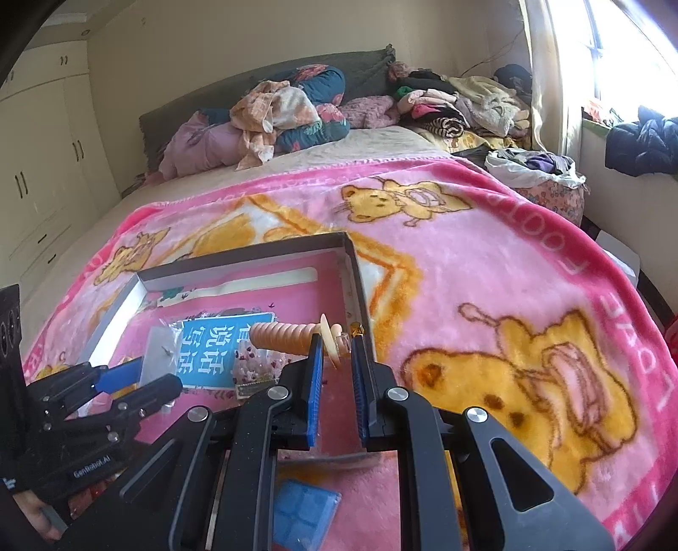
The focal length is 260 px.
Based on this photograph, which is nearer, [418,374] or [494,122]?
[418,374]

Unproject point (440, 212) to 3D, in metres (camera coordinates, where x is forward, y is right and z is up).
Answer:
(0.368, 0.158, 0.101)

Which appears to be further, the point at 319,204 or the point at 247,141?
the point at 247,141

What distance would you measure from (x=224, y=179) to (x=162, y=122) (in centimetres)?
154.8

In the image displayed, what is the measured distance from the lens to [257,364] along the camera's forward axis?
0.551 ft

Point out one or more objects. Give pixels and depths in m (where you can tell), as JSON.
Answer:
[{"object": "blue square case", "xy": [304, 513]}, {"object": "orange spiral hair stick", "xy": [284, 337], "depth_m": 0.133}]

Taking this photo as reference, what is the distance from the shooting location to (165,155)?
1.325 m

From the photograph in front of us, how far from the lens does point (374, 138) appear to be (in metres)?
1.023

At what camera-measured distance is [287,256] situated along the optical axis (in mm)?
295

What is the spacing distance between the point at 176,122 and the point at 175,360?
2244 millimetres

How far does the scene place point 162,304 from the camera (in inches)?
11.19

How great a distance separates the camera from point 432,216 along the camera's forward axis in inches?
14.24

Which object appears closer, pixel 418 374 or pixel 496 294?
pixel 418 374

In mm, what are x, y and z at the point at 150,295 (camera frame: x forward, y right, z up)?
(305, -267, -24)

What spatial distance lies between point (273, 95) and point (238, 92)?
913mm

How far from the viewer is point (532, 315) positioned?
19.2cm

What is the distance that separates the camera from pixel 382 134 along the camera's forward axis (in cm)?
107.9

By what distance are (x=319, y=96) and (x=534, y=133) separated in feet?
4.101
